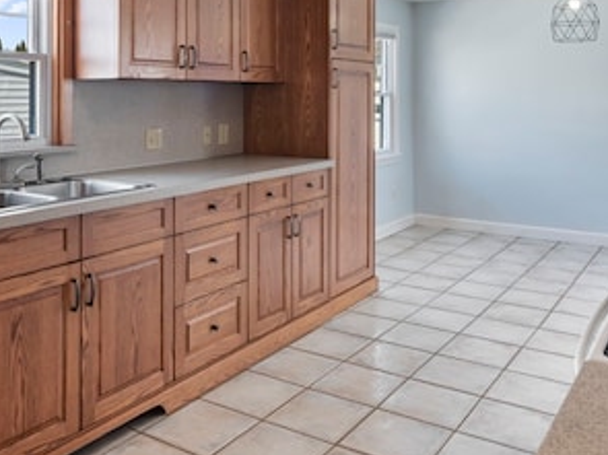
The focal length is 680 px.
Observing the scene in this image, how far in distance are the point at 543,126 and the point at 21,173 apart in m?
4.67

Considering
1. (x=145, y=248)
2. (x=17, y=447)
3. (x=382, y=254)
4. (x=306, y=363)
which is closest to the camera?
(x=17, y=447)

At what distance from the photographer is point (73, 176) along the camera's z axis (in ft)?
10.1

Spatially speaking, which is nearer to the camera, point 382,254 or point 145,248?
point 145,248

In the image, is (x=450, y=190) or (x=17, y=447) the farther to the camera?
(x=450, y=190)

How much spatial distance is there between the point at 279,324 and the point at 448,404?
101 centimetres

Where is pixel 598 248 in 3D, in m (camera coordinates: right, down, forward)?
(2.50, 0.16, 5.85)

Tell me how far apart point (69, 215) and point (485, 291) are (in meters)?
3.08

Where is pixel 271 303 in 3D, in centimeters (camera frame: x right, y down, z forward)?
(-17, 39, 352)

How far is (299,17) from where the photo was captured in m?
3.90

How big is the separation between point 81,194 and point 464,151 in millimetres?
4420

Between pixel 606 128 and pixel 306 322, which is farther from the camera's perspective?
pixel 606 128

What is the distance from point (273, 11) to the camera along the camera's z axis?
3.88m

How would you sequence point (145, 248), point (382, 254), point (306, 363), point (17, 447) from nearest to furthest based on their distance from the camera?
point (17, 447) → point (145, 248) → point (306, 363) → point (382, 254)

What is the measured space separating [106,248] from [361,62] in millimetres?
2320

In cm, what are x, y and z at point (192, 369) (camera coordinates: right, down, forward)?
(-49, 61, 300)

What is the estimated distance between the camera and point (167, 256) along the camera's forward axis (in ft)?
9.17

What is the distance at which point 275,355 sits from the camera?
3.49m

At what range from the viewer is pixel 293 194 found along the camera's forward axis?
3.63 meters

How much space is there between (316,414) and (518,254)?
3.33 m

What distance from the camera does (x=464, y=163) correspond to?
6493mm

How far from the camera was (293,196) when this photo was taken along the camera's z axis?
3.63 meters

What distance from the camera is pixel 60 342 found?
7.69 feet
